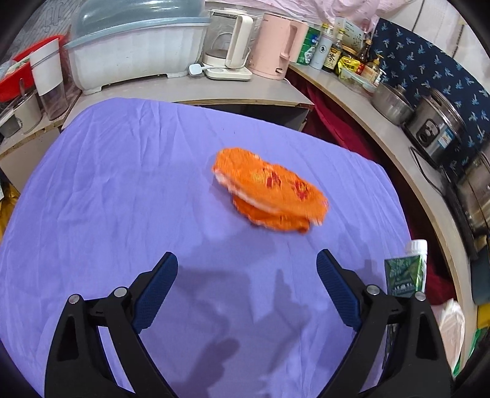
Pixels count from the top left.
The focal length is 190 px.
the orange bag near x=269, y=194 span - 4.9 inches
